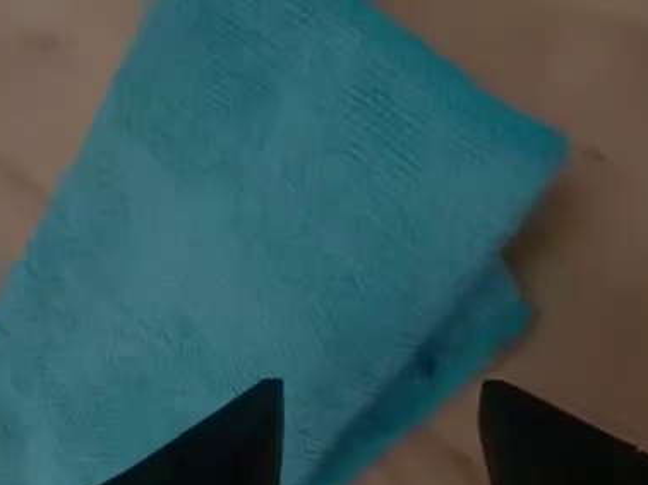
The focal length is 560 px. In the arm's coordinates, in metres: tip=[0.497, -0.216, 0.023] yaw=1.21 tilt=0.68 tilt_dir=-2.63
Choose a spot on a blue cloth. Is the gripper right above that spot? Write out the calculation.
Blue cloth: pixel (302, 182)
Spot straight below the gripper: (428, 404)
Offset right in the image ≈ -0.027 m
Offset up in the image ≈ 0.051 m
Image right, in the arm's axes = (cos(yaw), sin(yaw)) = (cos(1.21), sin(1.21)) = (0.353, 0.936)
Image up, in the arm's axes = (-sin(yaw), cos(yaw)) = (-0.936, 0.353)
Move = offset right · image right + offset up · image up = -0.027 · (0.353, 0.936) + 0.051 · (-0.936, 0.353) = (-0.057, -0.007) m
Target = tip + move = (0.497, -0.216) + (-0.057, -0.007) = (0.440, -0.223) m
Distance to move = √((-0.057)² + (-0.007)²) = 0.057 m
Lined up (within 0.02 m)? 0.057 ≥ 0.02, so no
